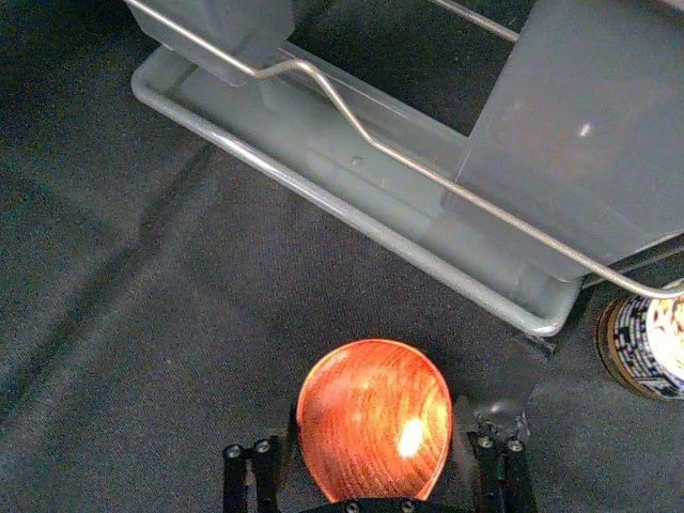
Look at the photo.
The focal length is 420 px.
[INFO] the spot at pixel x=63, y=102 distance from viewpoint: 223 millimeters
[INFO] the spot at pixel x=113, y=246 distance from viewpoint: 205 millimeters
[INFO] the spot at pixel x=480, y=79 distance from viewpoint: 229 millimeters
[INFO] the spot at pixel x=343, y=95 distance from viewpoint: 214 millimeters
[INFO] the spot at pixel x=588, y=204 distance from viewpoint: 111 millimeters
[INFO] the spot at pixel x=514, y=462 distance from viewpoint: 129 millimeters
